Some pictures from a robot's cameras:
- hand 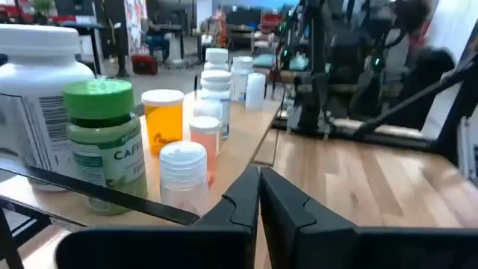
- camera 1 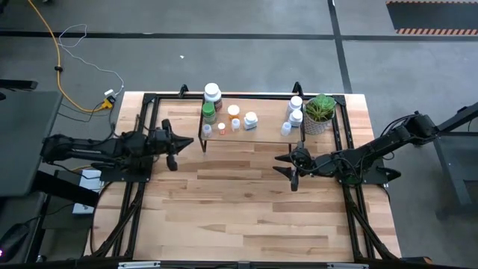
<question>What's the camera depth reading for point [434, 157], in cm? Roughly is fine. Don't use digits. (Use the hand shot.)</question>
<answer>sixty-four centimetres</answer>
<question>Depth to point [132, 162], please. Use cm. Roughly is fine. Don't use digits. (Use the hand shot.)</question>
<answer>nineteen centimetres</answer>
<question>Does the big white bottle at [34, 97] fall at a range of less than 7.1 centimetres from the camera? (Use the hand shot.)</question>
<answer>nope</answer>
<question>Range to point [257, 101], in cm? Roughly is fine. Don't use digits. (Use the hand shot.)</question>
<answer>forty-six centimetres</answer>
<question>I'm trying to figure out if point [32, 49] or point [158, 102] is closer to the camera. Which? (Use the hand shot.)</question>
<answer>point [32, 49]</answer>
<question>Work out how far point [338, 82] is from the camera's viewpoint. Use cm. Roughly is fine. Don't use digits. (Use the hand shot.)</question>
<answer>forty-five centimetres</answer>
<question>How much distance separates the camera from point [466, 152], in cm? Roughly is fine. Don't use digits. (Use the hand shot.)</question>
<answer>fifty-eight centimetres</answer>
